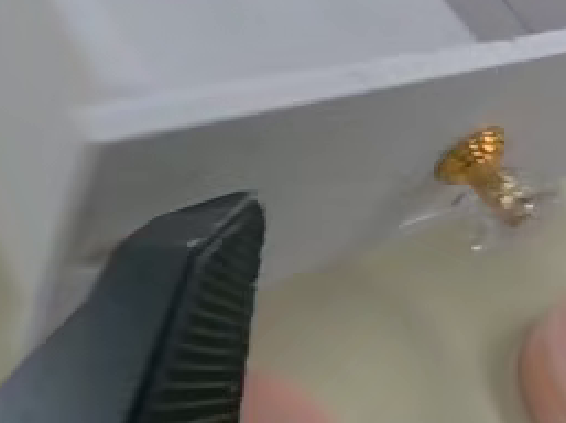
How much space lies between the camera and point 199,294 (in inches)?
2.91

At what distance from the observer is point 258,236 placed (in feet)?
0.315

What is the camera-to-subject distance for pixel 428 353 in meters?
0.225

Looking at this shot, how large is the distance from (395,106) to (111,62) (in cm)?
4.7

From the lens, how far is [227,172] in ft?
0.339

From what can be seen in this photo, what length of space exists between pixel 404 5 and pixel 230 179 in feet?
0.377

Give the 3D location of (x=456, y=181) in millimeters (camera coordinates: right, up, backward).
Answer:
(32, 6, -159)

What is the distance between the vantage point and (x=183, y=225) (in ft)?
0.282

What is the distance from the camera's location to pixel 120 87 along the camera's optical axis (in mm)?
91

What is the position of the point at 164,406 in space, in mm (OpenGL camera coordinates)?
(-8, -14, -64)

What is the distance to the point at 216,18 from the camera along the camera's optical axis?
0.176 meters

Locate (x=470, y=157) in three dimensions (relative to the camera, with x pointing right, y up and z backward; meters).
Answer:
(0.033, 0.010, -0.152)

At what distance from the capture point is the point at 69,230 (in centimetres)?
9.9

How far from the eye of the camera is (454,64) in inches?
5.00
